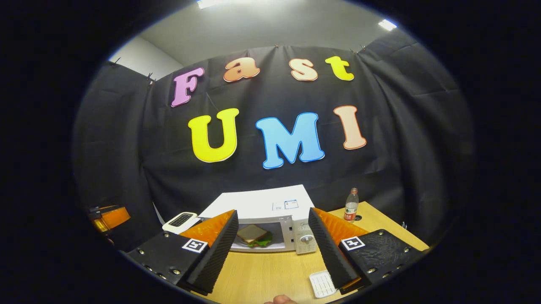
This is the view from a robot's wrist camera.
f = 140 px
shallower of point <266, 238> and point <220, 134>: point <266, 238>
point <240, 177> camera range: 27.7 inches
camera-to-point <242, 236> distance: 18.3 inches
camera range to point <253, 242>: 17.3 inches
